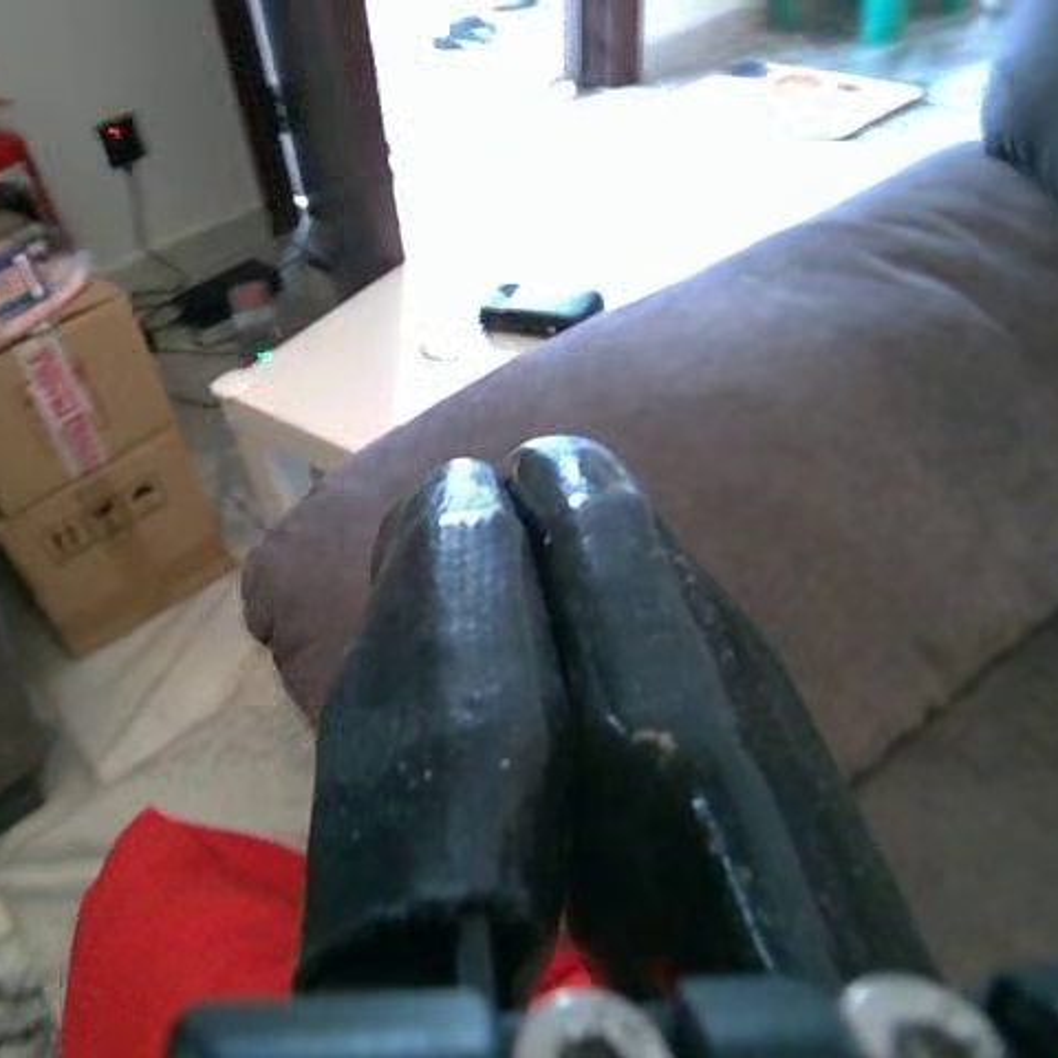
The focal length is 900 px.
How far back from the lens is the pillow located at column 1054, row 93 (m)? It's 0.549 m away.
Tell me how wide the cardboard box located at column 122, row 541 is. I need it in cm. roughly 23.1 cm
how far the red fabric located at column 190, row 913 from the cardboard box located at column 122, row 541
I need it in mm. Somewhere around 706 mm.
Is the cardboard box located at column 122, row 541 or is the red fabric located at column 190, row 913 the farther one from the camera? The more distant is the cardboard box.
